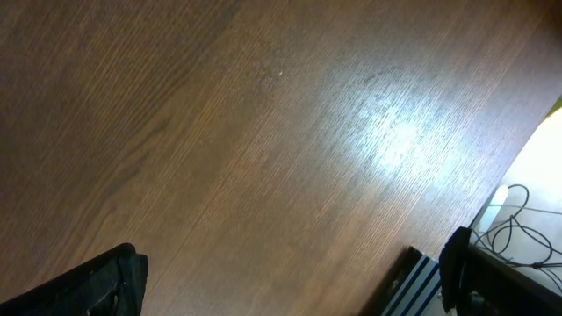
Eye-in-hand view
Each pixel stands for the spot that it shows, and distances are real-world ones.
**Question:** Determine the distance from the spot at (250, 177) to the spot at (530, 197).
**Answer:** 1.622 m

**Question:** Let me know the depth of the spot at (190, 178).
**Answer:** 0.277 m

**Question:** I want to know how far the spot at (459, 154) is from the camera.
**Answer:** 0.342 m

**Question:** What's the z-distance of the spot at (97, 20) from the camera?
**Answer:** 0.236 m

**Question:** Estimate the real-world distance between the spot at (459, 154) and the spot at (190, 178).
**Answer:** 0.313 m

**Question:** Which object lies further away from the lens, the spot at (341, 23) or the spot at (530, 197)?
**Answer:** the spot at (530, 197)

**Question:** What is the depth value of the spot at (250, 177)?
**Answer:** 0.291 m

